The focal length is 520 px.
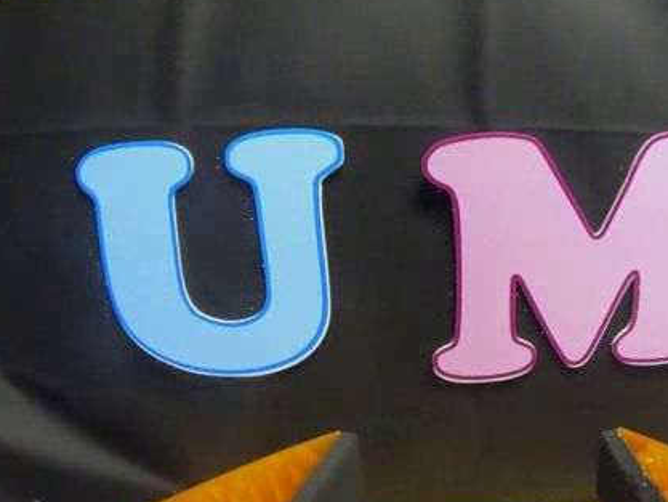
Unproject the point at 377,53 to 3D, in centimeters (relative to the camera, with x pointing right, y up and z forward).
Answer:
(3.5, 22.1, 47.4)

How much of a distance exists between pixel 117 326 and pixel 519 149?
513mm

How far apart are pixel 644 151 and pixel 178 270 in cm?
51.1

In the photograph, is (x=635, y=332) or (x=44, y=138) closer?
(x=635, y=332)

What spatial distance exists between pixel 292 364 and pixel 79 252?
0.979 feet

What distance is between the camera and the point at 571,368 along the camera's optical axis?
1.647ft

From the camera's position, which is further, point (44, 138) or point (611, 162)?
point (44, 138)

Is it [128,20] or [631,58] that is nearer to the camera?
[631,58]

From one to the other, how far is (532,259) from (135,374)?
0.503m

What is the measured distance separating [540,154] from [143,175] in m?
0.422

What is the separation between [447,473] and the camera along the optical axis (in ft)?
1.883

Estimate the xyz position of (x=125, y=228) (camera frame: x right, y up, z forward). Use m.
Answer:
(-0.241, 0.023, 0.554)

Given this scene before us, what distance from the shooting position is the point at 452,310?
0.511 meters

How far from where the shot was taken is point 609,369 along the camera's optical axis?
0.492 m

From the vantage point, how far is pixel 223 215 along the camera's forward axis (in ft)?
1.748

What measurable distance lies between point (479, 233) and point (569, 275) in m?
0.104

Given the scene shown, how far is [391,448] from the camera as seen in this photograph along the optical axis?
57.6 cm

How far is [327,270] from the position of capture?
524 mm

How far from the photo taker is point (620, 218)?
0.448 metres

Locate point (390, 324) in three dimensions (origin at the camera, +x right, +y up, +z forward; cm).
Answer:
(5.6, -8.8, 52.9)

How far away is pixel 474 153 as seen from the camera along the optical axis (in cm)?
46.9
